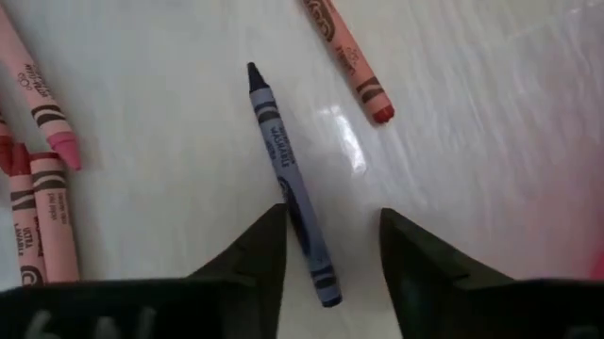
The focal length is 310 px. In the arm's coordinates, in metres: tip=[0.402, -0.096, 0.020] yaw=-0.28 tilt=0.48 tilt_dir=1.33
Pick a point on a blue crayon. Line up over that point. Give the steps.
Blue crayon: at (303, 216)
Where the gripper would land: (332, 221)
Error right in the image ~ -0.011 m
Error up in the image ~ 0.002 m
Image right, in the arm's axes = (cos(yaw), sin(yaw)) = (cos(-0.28), sin(-0.28)) = (0.961, -0.276)
Image up, in the arm's axes = (-sin(yaw), cos(yaw)) = (0.276, 0.961)
Move = error right * image right + error up * image up = -0.011 * (0.961, -0.276) + 0.002 * (0.276, 0.961) = (-0.010, 0.005) m
Target = tip + move = (0.402, -0.096) + (-0.010, 0.005) = (0.392, -0.091) m
Distance to move = sqrt((-0.010)**2 + 0.005**2) = 0.011 m
Lined up to begin with (within 0.02 m)? 0.011 < 0.02, so yes
